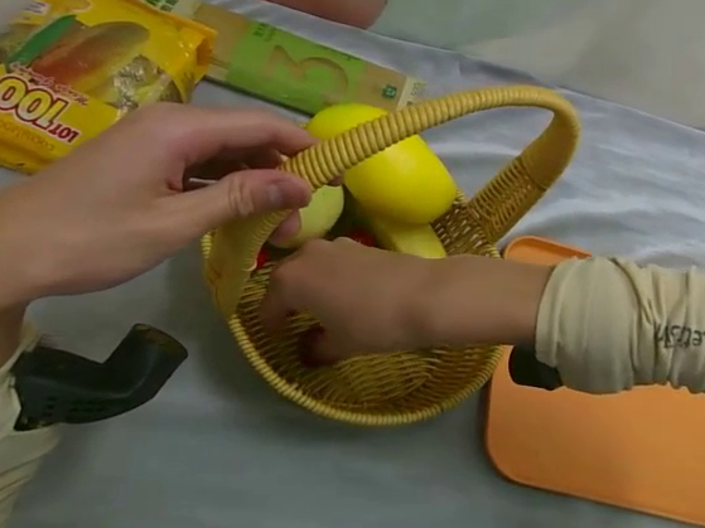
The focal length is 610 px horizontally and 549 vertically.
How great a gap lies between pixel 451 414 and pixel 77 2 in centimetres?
43.0

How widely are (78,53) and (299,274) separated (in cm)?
25.2

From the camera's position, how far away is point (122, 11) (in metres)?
0.43

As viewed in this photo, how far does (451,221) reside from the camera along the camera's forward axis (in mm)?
467

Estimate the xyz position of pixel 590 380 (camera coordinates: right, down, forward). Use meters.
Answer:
(0.104, 0.056, 0.270)

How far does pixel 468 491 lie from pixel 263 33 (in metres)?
0.44

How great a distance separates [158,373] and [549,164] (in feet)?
0.79

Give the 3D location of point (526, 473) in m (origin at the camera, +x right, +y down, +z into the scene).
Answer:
(0.122, 0.162, 0.445)

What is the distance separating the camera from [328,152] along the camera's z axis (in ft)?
0.79

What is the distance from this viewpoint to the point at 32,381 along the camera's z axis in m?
0.24

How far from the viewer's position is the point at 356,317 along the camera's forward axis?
0.30 meters

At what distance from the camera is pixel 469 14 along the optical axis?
0.56m

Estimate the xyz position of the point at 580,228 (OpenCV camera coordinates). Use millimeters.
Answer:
(208, -36, 550)

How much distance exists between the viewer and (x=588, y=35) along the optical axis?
555mm

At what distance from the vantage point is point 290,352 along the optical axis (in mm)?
435

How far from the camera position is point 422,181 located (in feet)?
1.41
